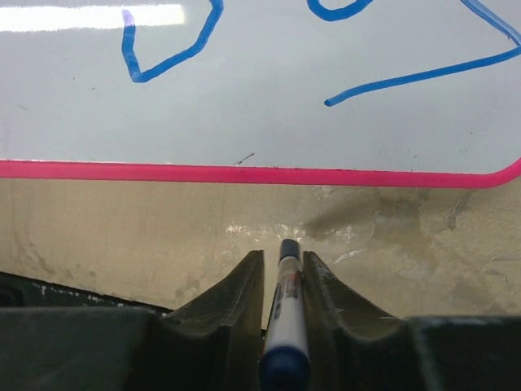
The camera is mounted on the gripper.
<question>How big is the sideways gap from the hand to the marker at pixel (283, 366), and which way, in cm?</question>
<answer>right by 0.1 cm</answer>
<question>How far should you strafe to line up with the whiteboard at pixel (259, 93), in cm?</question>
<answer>left by 0.7 cm</answer>
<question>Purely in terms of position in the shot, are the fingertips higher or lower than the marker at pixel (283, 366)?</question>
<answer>higher</answer>
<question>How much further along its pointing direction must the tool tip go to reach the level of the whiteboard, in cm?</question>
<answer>~2.4 cm</answer>
